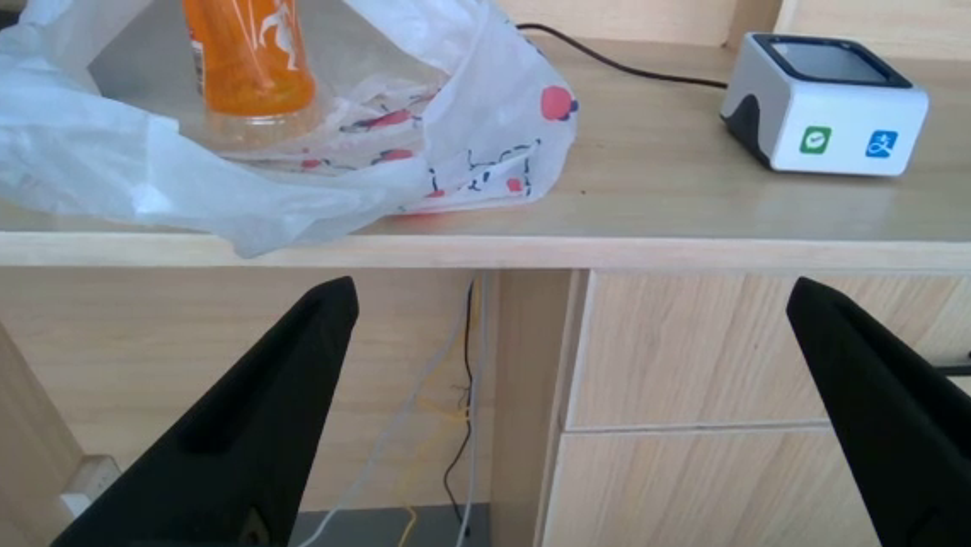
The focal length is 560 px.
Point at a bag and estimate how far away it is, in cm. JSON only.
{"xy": [443, 137], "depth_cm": 27.3}
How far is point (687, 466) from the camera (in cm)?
43.0
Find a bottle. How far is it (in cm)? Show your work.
Position in the image: (258, 86)
Endpoints: (200, 78), (305, 57)
Span in pixels = √((305 − 200)² + (78 − 57)²) = 107 px
Physical span ≈ 6.3 cm
Distance = focal length × physical span / span in pixels = 560 × 6.3 / 107 = 33.0 cm
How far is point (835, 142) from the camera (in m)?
0.35
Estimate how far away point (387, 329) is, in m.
0.84
